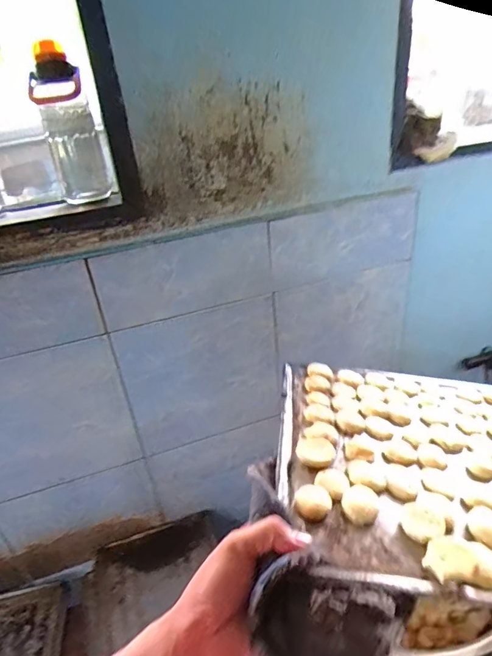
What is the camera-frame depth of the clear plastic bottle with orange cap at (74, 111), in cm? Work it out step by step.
Edges: (41, 38), (90, 203)
True span parallel to the image plane ≈ 34.8 cm
Apparent span = √((90 − 41)² + (203 − 38)²) = 172 px
Focal length ≈ 440 px
Depth = focal length × true span ÷ apparent span = 440 × 34.8 ÷ 172 = 89.0 cm
